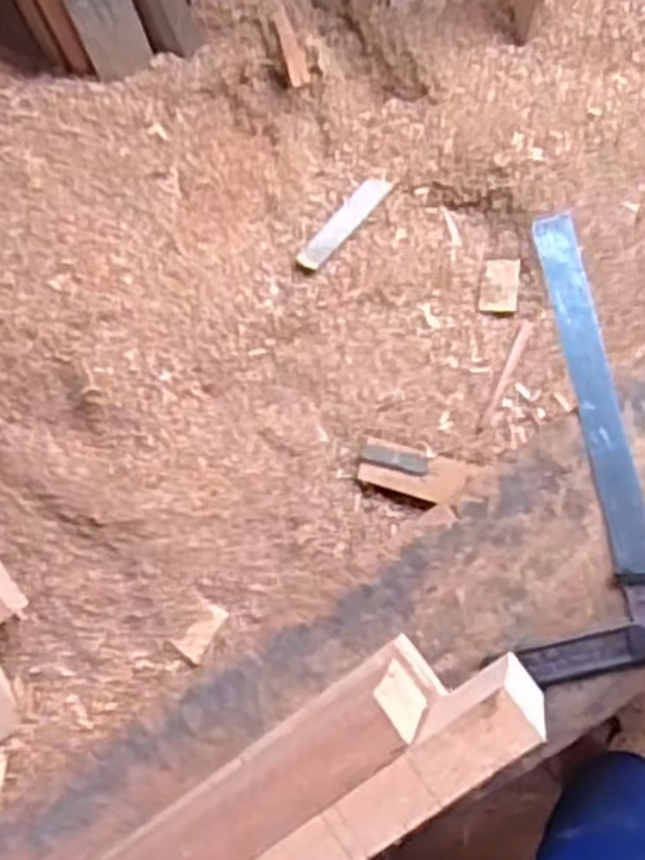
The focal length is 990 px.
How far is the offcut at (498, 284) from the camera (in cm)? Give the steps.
Edge pixels: (499, 259), (499, 315)
Real span ≈ 5.3 cm
Span in the image = 315 − 259 = 56 px
Distance from the camera = focal length × real span / span in the image = 990 × 5.3 / 56 = 93.7 cm
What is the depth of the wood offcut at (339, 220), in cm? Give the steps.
Edge pixels: (384, 179), (301, 269)
Real span ≈ 10.9 cm
Span in the image = √((384 − 301)² + (269 − 179)²) = 122 px
Distance from the camera = focal length × real span / span in the image = 990 × 10.9 / 122 = 88.5 cm
